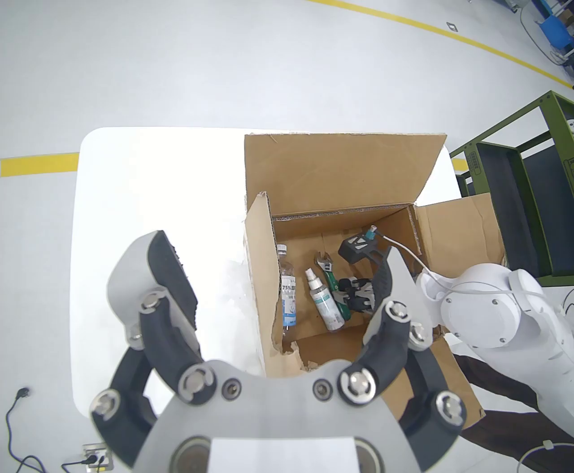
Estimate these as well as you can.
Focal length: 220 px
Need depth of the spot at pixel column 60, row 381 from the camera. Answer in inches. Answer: 31.9 inches.
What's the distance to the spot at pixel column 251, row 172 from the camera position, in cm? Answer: 26.5 centimeters.
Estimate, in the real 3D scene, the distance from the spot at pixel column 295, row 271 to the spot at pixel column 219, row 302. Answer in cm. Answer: 17.4 centimeters.
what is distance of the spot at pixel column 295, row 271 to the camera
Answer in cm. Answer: 47.4 centimeters.
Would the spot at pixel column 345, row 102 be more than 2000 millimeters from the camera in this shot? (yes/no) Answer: No.
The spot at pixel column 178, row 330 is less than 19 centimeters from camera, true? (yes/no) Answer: Yes.
